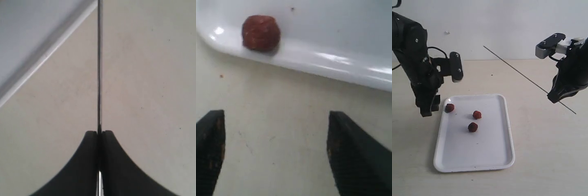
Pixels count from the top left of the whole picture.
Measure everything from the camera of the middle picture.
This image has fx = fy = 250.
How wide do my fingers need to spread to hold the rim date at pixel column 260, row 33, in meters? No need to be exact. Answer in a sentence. Edge to edge, the rim date at pixel column 260, row 33 spans 0.03 m.
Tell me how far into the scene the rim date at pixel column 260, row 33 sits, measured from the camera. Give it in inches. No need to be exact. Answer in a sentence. The distance from the camera to the rim date at pixel column 260, row 33 is 7 in.
